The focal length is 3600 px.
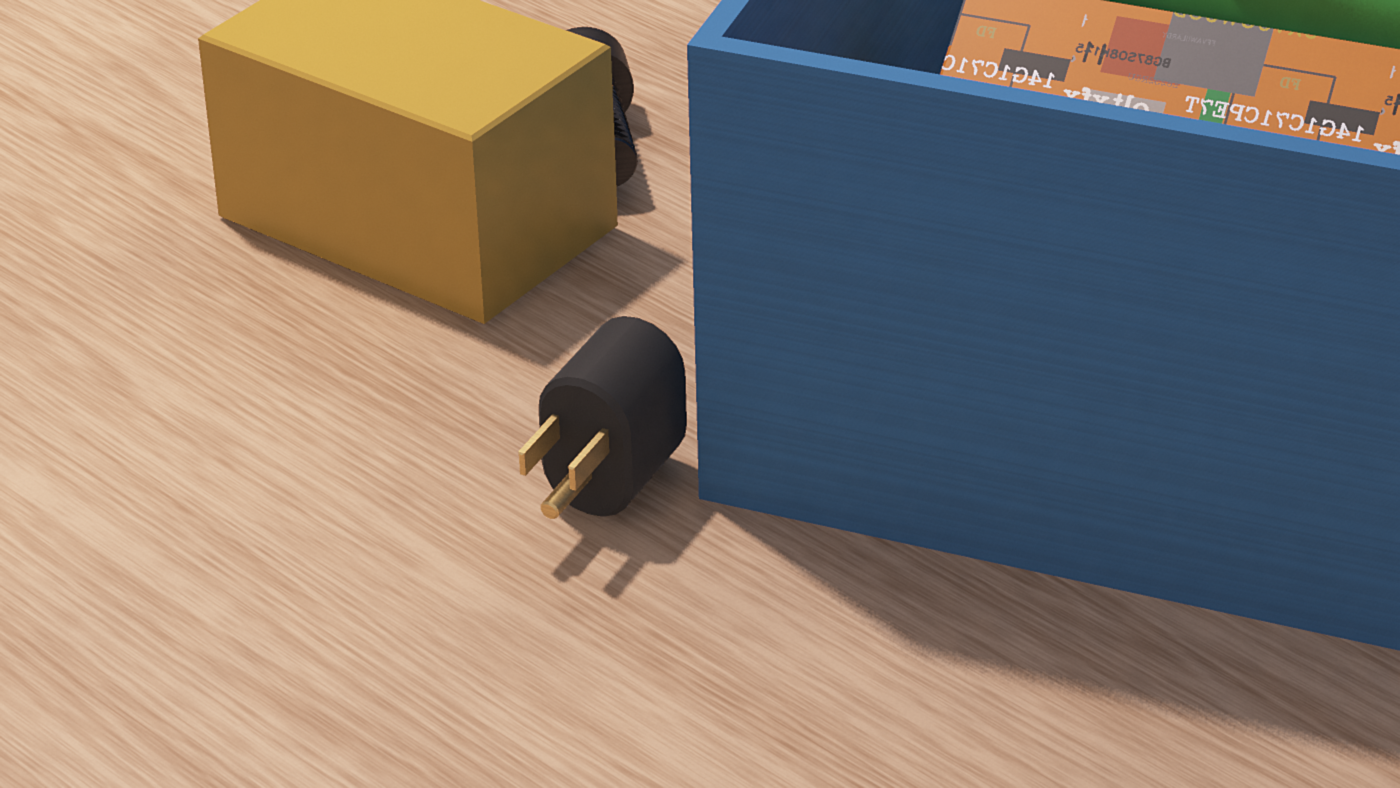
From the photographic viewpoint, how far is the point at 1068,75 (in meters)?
0.821

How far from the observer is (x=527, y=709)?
769 millimetres

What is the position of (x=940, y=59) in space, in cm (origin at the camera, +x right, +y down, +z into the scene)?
(6.2, -8.7, 93.1)

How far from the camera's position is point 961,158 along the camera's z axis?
0.750 metres

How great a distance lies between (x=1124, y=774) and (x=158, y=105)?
14.41 inches

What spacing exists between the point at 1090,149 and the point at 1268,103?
0.086 meters

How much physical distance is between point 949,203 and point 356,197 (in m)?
0.194

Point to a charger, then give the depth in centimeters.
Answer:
(609,418), 80.4 centimeters

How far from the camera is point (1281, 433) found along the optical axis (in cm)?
75.9

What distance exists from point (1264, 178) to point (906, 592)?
5.24 inches

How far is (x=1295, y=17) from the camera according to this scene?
3.002 ft

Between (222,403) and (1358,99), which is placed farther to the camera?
(222,403)

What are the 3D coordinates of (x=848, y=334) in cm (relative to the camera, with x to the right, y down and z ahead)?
(3.2, -1.3, 78.6)

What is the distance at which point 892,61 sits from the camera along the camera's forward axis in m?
0.889

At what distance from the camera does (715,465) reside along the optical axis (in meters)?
0.821

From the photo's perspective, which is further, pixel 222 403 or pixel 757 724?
pixel 222 403

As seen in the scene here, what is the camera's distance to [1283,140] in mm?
723

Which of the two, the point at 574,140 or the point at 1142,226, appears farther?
the point at 574,140
